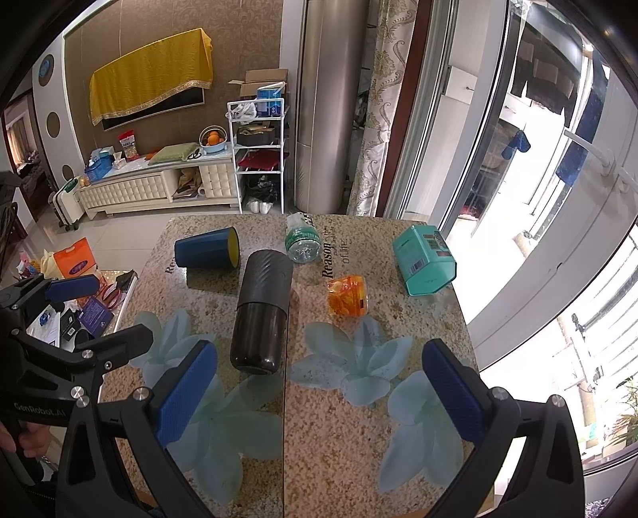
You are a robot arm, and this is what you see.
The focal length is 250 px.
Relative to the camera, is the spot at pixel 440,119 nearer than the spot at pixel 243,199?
yes
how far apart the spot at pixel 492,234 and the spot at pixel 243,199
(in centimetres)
219.4
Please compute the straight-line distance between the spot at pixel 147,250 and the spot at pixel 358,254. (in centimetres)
164.5
